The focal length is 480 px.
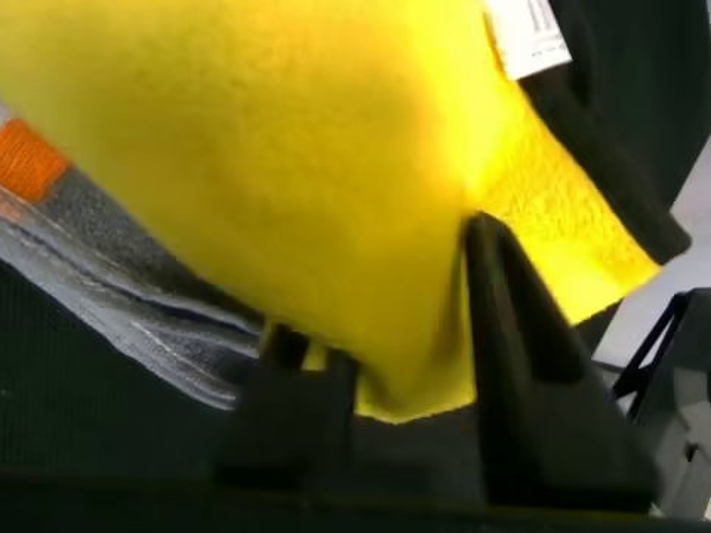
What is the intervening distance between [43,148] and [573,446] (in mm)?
122

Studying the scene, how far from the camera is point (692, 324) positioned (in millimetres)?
428

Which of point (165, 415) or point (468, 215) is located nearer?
point (468, 215)

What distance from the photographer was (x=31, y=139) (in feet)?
0.345

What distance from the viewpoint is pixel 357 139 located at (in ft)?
0.326

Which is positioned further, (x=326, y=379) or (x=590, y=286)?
(x=590, y=286)

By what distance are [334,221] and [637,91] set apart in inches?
15.44

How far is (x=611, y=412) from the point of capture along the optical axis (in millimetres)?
78

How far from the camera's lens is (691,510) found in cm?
42.2

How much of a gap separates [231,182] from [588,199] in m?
0.092

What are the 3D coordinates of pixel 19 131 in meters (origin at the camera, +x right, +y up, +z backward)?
(-0.073, 0.030, -0.104)

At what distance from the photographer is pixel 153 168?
9.4cm

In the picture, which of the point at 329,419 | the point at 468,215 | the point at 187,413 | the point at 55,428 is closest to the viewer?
the point at 329,419

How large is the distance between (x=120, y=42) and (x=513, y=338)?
0.293ft

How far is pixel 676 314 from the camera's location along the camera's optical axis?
17.14 inches

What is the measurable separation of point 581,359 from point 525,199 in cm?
5.3

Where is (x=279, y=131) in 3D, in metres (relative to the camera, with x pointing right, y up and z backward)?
(-0.015, 0.027, -0.094)

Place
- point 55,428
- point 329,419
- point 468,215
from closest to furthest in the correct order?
1. point 329,419
2. point 468,215
3. point 55,428

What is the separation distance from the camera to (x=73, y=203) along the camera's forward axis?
112mm

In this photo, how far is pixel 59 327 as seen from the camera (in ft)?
0.491

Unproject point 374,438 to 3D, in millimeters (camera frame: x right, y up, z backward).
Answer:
(9, -83, -231)
